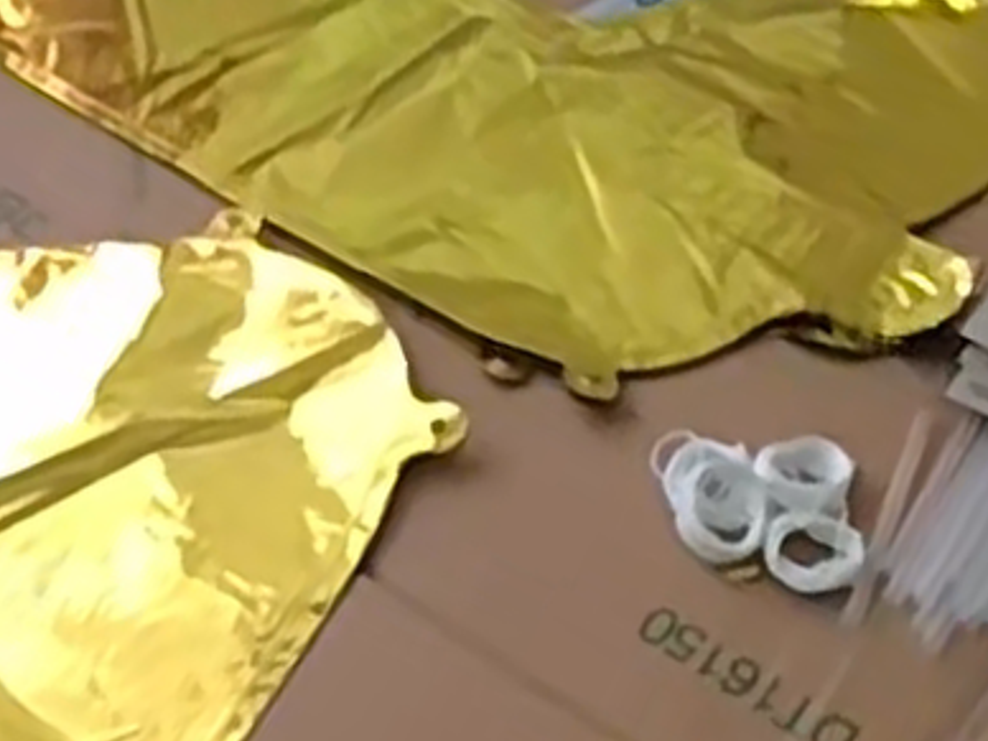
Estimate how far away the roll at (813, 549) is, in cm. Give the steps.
Edges: (761, 550), (866, 550)
Real size ≈ 2.8 cm
Size in pixels = 866 - 761 = 105 px
Focal length ≈ 1710 px
Depth = focal length * real size / size in pixels = 1710 * 2.8 / 105 = 45.6 cm
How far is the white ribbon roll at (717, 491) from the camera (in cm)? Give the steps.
Edges: (684, 430), (736, 567)
Real size ≈ 4.1 cm
Size in pixels = sqrt((736 - 684)^2 + (567 - 430)^2) = 147 px
Depth = focal length * real size / size in pixels = 1710 * 4.1 / 147 = 47.7 cm
